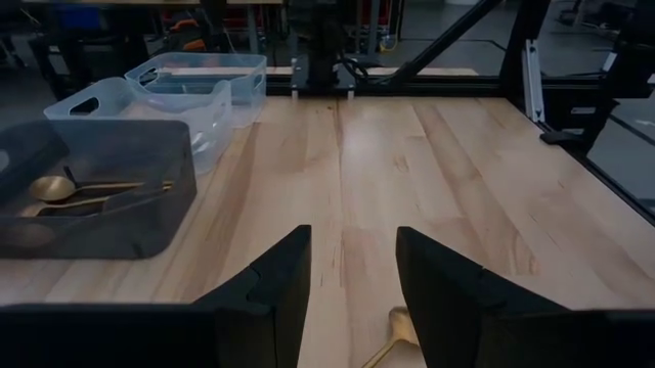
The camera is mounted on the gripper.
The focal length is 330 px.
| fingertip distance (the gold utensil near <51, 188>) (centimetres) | 41.5 |
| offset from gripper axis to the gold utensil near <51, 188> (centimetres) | 32.4 to the left; 7.2 down |
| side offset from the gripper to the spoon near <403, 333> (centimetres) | 4.5 to the right |
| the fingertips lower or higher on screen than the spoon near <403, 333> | higher |
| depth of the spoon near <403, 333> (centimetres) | 24.6 |
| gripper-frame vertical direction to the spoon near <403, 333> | down |
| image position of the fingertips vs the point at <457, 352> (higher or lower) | higher |
